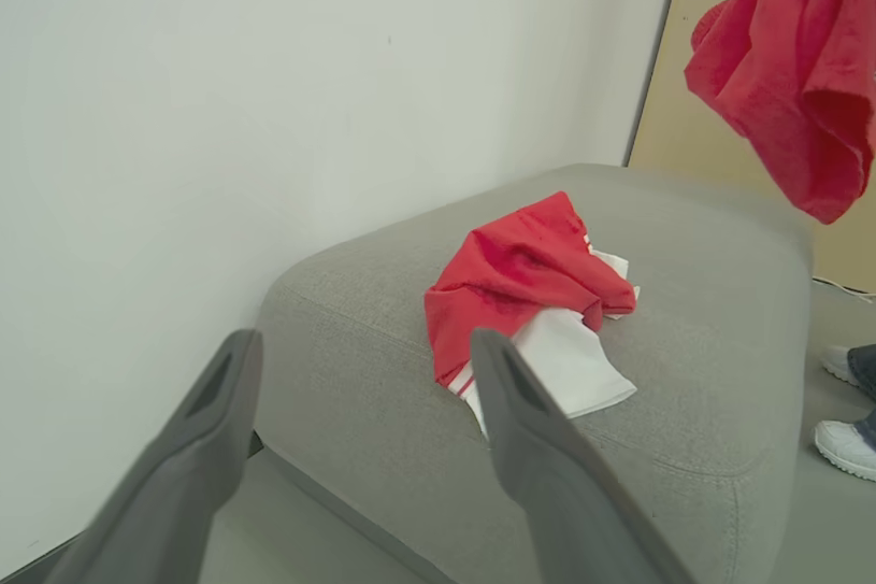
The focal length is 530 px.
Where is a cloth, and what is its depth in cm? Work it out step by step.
Position in the image: (532, 286)
Endpoints: (433, 349), (629, 283)
Size in the image = sqrt((629 - 433)^2 + (349 - 283)^2) = 207 px
Actual size: about 18.9 cm
Depth = focal length * actual size / size in the image = 530 * 18.9 / 207 = 48.4 cm
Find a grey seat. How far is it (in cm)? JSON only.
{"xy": [364, 426], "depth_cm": 52.2}
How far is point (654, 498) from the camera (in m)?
0.366
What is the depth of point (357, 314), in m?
0.539
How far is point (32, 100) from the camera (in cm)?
40.8
